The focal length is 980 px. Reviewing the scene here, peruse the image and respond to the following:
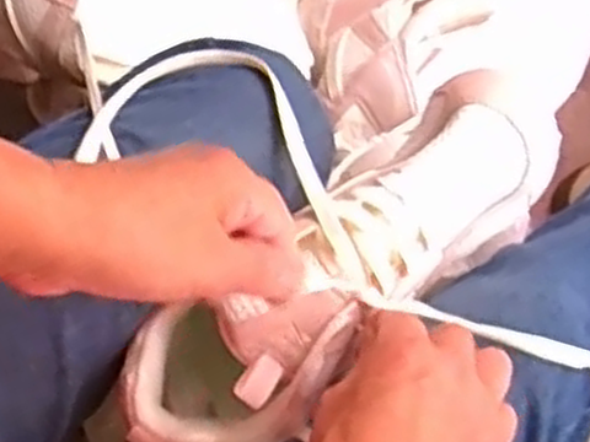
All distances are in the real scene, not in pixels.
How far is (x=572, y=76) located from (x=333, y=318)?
42.6 cm

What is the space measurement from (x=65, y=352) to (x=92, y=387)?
30 mm

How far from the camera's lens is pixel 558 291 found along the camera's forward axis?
0.488 m

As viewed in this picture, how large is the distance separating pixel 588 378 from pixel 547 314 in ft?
0.169

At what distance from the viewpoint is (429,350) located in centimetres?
38.7

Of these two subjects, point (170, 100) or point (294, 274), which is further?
point (170, 100)

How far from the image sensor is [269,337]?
44.4 centimetres

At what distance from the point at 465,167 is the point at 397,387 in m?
0.131

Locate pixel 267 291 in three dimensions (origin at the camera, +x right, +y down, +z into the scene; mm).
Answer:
(-11, 27, 382)

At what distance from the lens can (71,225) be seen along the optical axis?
1.047 feet

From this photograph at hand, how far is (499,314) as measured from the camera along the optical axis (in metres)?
0.460

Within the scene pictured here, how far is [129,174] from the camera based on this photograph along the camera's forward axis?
0.342 metres

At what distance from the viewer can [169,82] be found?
47.7cm

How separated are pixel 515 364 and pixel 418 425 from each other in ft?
0.305

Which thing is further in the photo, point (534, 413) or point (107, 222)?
point (534, 413)

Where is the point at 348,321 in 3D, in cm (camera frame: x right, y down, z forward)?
(2.5, 4.6, 45.0)

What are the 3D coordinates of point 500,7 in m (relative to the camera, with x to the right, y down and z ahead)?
(0.156, -0.162, 0.731)

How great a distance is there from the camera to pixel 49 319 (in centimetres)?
44.2

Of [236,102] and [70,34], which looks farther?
[70,34]

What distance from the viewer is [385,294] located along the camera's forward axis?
0.457 meters

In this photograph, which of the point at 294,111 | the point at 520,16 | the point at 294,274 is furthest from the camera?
the point at 520,16

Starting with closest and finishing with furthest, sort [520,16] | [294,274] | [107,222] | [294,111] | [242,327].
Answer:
[107,222]
[294,274]
[242,327]
[294,111]
[520,16]

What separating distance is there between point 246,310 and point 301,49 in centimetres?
29.1
